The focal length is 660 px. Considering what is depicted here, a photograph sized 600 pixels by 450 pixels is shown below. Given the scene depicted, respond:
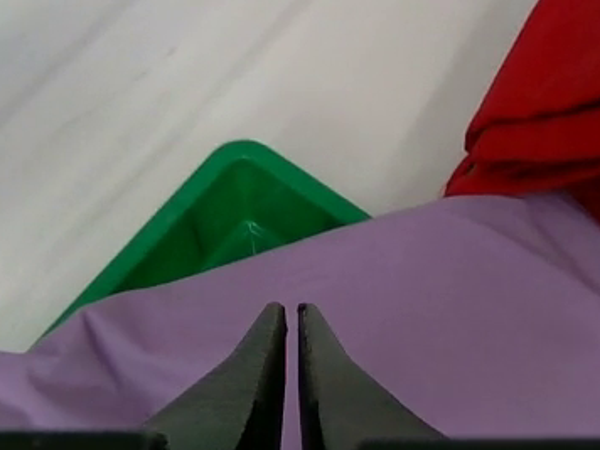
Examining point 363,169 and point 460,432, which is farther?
point 363,169

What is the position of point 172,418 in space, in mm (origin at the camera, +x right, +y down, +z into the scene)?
(-16, 25, 84)

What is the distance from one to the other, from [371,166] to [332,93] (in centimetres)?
5.7

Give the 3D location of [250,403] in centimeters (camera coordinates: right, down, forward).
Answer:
(-0.7, 2.4, 9.0)

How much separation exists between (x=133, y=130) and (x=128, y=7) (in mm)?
98

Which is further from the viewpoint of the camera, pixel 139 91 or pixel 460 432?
pixel 139 91

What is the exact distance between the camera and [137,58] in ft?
1.384

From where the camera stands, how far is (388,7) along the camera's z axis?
447mm

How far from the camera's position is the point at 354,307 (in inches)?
10.69

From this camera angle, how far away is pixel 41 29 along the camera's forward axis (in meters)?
0.430

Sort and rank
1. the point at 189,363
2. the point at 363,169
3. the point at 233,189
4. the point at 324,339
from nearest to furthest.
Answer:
the point at 324,339
the point at 189,363
the point at 233,189
the point at 363,169

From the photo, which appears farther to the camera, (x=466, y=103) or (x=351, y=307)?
(x=466, y=103)

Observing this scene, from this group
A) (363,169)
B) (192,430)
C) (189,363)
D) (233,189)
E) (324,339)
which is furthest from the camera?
(363,169)

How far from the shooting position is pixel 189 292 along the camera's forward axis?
259 millimetres

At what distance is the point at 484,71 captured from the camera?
1.397 feet

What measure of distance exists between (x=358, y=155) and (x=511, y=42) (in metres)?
0.138

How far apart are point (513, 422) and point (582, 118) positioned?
0.115 m

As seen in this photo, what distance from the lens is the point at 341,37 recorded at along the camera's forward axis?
0.434 m

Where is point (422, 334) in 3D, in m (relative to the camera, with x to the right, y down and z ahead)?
(0.049, 0.044, 0.264)

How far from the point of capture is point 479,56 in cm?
43.1

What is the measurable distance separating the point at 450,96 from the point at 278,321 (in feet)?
1.037

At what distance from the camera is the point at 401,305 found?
0.878 feet

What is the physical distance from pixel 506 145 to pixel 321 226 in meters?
0.099
